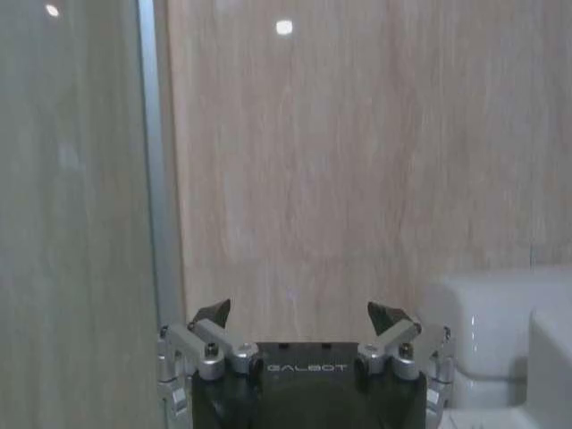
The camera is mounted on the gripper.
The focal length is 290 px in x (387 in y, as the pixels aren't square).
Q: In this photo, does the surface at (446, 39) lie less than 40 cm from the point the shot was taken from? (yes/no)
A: no
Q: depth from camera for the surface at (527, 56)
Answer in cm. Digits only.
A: 64
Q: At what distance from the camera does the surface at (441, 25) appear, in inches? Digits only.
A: 25
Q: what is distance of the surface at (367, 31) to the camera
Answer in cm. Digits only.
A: 64
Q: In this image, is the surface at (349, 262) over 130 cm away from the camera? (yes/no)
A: no
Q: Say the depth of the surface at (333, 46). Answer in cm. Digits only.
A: 65
